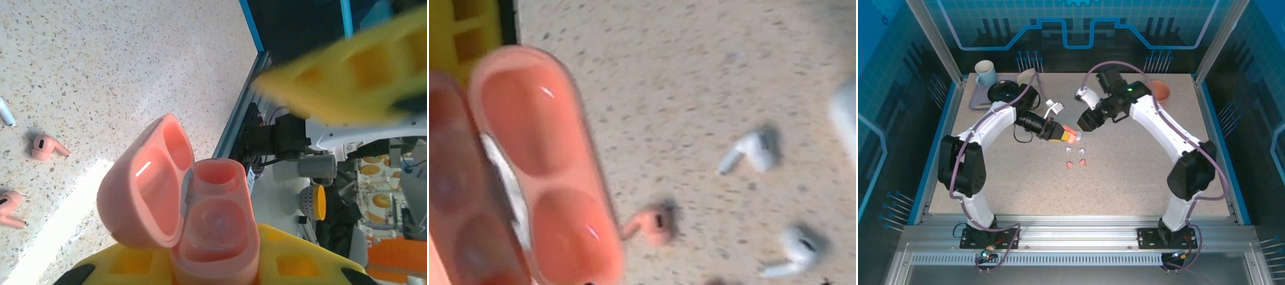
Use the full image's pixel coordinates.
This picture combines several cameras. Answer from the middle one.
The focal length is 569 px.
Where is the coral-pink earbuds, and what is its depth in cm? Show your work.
Location: (652, 222)
Endpoints: (646, 238), (654, 204)
Size in pixels = sqrt((654 - 646)^2 + (238 - 204)^2) = 35 px
Real size ≈ 1.8 cm
Depth = focal length * real size / size in pixels = 569 * 1.8 / 35 = 29.3 cm
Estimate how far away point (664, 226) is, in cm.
30.1
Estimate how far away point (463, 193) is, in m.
0.114
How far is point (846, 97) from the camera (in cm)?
28.3
